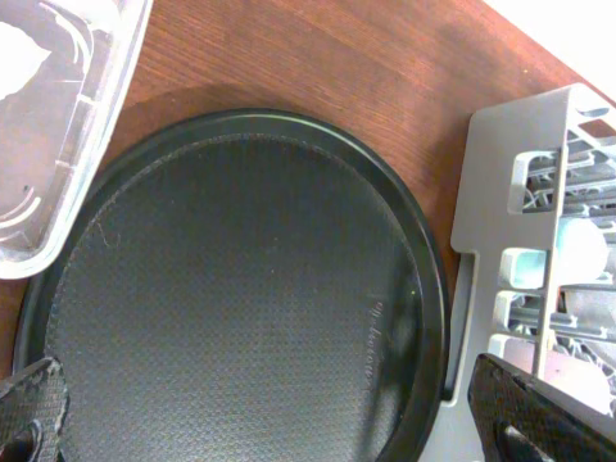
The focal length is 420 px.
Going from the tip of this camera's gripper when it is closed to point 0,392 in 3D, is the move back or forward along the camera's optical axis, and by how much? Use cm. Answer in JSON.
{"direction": "back", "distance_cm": 2.5}

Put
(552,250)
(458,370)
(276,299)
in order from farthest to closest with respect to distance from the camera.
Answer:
(458,370)
(552,250)
(276,299)

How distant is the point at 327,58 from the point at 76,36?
0.702 ft

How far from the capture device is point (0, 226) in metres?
0.237

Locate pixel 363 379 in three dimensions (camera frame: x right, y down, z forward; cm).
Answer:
(5.0, 13.4, 38.2)

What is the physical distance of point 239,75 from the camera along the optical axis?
13.30 inches

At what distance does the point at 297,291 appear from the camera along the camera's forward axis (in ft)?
1.152

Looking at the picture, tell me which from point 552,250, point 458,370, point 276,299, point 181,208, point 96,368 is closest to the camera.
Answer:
point 96,368

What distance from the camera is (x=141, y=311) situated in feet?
0.928

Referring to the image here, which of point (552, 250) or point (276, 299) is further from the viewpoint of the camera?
point (552, 250)

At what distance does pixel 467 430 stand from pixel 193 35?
0.413 m

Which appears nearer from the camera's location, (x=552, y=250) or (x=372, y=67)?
(x=552, y=250)

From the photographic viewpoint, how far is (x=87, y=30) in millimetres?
270

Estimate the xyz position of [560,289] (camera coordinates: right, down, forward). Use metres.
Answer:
(0.298, 0.069, 0.518)

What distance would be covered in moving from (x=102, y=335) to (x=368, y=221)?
245 mm

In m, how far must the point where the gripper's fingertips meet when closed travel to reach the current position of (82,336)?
0.220

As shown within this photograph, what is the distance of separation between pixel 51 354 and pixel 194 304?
0.098 m

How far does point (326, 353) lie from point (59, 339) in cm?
21.0

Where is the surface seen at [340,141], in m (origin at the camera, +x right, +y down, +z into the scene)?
(0.027, -0.077, 0.364)

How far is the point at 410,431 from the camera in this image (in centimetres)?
40.1

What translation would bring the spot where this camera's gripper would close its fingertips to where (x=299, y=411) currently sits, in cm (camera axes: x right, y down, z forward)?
(0.2, 11.6, 25.1)

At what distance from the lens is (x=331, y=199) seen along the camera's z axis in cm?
37.4

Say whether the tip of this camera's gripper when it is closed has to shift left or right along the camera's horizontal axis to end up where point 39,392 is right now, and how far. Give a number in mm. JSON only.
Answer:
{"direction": "left", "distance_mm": 46}

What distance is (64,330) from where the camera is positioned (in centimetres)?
25.6

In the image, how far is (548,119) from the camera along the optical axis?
41.1 cm

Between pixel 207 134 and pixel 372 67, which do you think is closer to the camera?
pixel 207 134

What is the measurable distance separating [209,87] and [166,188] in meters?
0.089
